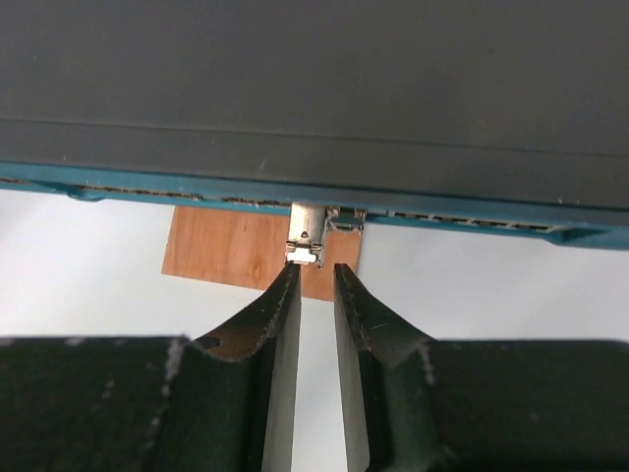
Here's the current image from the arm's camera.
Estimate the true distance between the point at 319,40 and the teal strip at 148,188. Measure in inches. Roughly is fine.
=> 3 inches
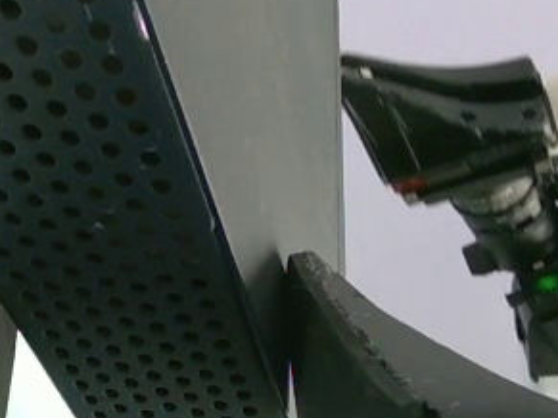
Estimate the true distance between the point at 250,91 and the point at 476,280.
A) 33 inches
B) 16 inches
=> A
